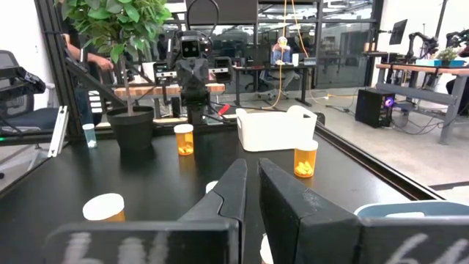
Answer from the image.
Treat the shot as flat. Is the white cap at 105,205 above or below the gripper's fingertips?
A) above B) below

B

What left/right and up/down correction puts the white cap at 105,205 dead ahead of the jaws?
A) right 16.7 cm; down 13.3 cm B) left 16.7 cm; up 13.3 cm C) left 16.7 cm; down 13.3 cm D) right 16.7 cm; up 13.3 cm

C

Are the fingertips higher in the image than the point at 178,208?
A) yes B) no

A

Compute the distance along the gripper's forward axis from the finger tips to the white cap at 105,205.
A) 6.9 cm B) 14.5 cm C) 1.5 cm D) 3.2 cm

B

